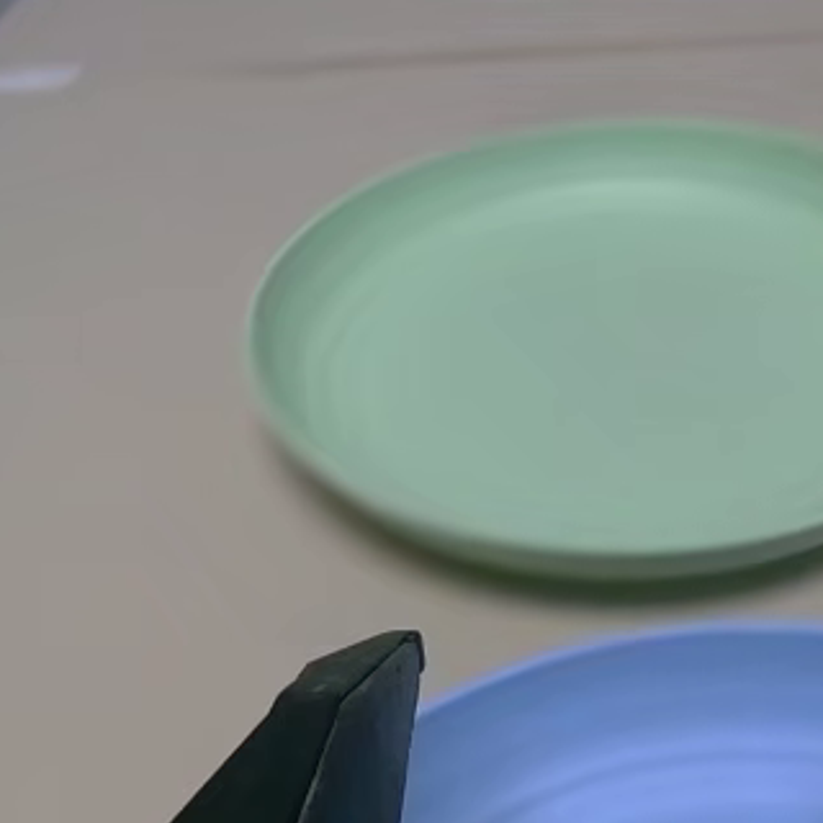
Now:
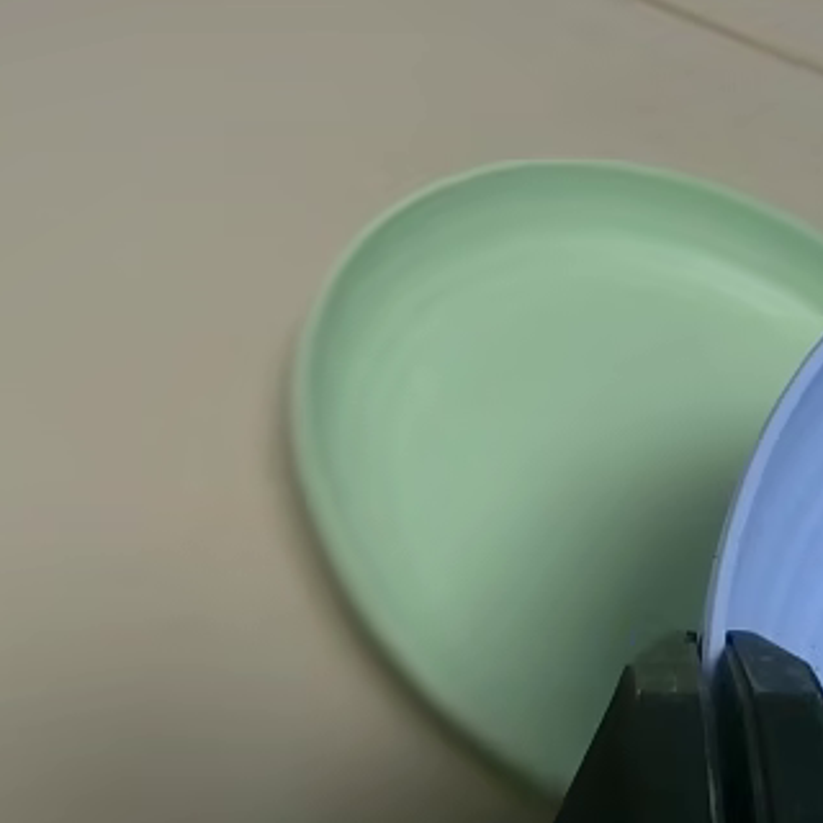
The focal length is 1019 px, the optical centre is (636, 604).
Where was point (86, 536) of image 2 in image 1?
[107, 533]
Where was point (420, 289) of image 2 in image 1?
[360, 282]
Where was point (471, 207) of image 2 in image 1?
[392, 210]
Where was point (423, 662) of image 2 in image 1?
[384, 521]
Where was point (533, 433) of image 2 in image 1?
[482, 353]
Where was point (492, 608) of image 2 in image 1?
[456, 479]
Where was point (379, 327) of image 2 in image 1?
[326, 316]
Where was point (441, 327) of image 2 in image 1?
[385, 305]
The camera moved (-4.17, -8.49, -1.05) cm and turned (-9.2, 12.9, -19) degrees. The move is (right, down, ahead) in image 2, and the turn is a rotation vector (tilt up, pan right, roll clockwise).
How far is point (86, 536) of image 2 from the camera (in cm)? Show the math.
Match in image 1: (107, 533)
Lens distortion: small
With the camera's turn undone = (107, 533) rotated by (9.2, -12.9, 19) degrees = (-160, 93)
Shift in y = 93 - 536 = -443 px
Pixels from centre = 93 - 604 = -511 px
Depth = (focal length × move down - pixels from centre × move ahead) / shift = (1019 × (-8.49) - (-511) × (-1.05)) / (-443) = (-8651.31 - 536.55) / (-443) = -9187.86 / (-443) = 20.7 cm
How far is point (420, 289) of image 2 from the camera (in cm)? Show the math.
Match in image 1: (360, 282)
Lens distortion: small
With the camera's turn undone = (360, 282) rotated by (9.2, -12.9, 19) degrees = (239, -72)
Shift in y = -72 - 289 = -361 px
Pixels from centre = -72 - 604 = -676 px
Depth = (focal length × move down - pixels from centre × move ahead) / shift = (1019 × (-8.49) - (-676) × (-1.05)) / (-361) = (-8651.31 - 709.8) / (-361) = -9361.11 / (-361) = 25.9 cm
